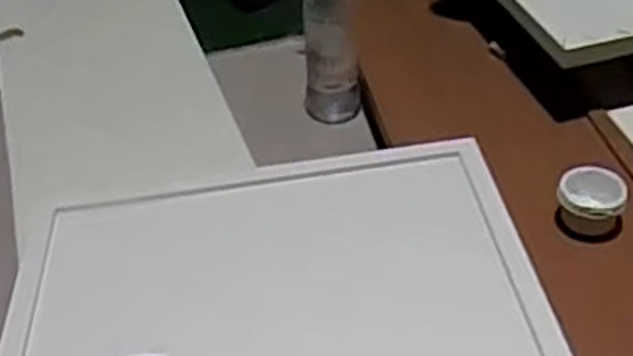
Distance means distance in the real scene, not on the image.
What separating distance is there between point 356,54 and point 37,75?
37.2cm

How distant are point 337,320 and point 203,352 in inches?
4.85

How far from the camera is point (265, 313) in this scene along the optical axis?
0.800m

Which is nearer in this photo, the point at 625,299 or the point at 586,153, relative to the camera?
the point at 625,299

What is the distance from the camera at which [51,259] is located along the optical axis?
78.9 cm

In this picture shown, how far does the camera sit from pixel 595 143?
874 millimetres

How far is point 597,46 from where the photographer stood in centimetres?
86.0

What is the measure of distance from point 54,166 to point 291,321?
0.984ft

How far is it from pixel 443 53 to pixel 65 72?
43.7 cm

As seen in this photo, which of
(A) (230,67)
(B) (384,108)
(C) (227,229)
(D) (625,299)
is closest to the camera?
(D) (625,299)

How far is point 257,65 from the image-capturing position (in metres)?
1.116

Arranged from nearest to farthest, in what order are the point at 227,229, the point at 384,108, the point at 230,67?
the point at 227,229 < the point at 384,108 < the point at 230,67

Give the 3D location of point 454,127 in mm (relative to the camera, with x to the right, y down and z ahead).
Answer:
(141, -51, 914)

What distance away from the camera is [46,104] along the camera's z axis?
100.6 cm

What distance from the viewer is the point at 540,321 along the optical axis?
0.674 m

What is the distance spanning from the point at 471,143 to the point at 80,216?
0.371 meters

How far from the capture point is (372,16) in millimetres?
1067

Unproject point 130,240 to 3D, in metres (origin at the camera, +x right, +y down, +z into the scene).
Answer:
(-0.166, 0.056, 0.811)

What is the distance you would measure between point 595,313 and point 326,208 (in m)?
0.258

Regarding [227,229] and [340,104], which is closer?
[227,229]

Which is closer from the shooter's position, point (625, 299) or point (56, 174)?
point (625, 299)

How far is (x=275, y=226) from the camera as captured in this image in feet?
2.748

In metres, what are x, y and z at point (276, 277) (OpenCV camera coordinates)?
(-0.036, 0.090, 0.821)
